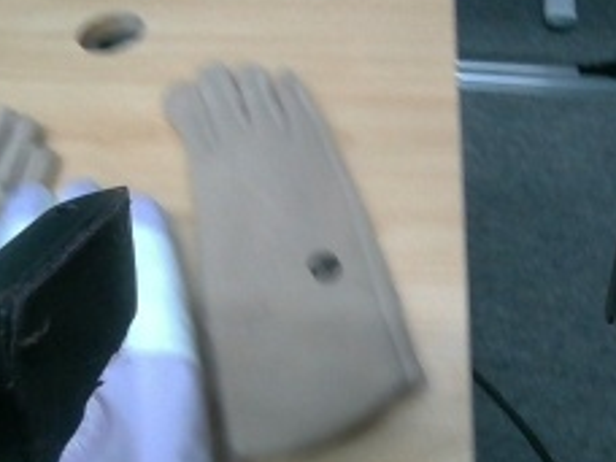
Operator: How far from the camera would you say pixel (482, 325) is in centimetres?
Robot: 91
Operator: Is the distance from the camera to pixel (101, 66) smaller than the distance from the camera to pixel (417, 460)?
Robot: no
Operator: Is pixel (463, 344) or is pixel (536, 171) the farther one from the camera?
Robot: pixel (536, 171)
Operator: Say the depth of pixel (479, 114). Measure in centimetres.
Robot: 118
